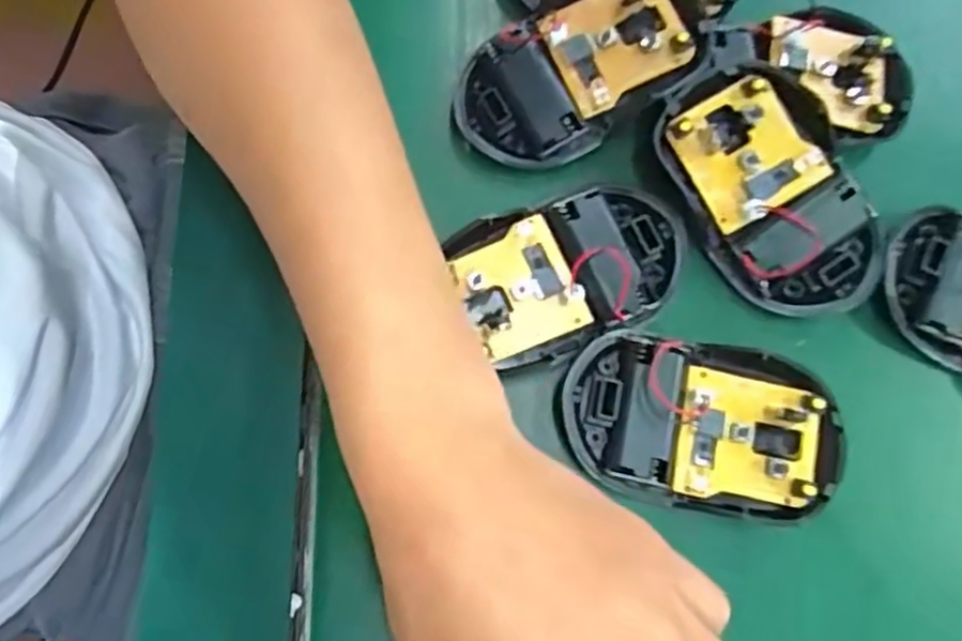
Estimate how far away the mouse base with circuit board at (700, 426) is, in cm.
26.1
